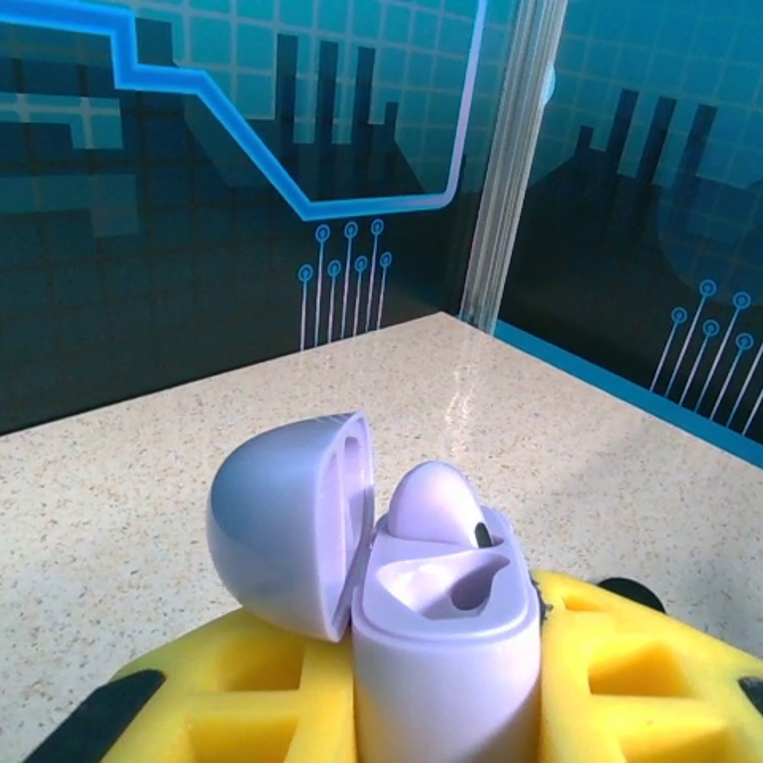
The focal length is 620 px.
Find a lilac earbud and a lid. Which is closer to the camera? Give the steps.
Lilac earbud: at (434, 504), depth ≈ 8.0 cm
Lid: at (290, 507), depth ≈ 5.8 cm
Comparison: 5.8 < 8.0
Answer: lid
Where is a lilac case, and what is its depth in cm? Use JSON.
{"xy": [431, 587], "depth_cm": 7.1}
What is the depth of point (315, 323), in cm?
65.7
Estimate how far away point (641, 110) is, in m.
0.65
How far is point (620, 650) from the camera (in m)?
0.07
